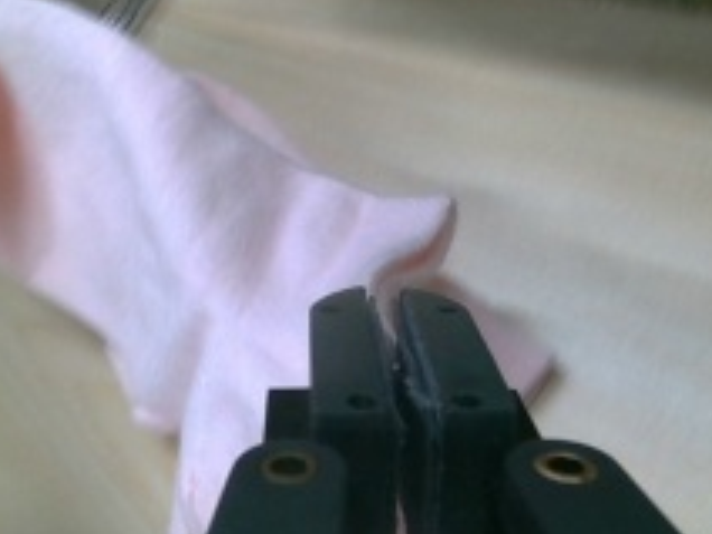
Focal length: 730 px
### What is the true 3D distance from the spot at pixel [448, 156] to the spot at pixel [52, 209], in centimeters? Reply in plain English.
A straight line from the spot at pixel [448, 156] to the spot at pixel [52, 209] would be 10.3 cm long.

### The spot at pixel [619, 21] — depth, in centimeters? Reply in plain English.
From where the picture was taken, the spot at pixel [619, 21] is about 18.3 cm away.

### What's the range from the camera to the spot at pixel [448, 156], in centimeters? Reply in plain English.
The z-distance from the camera to the spot at pixel [448, 156] is 18.8 cm.

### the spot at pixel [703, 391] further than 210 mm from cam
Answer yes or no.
No.

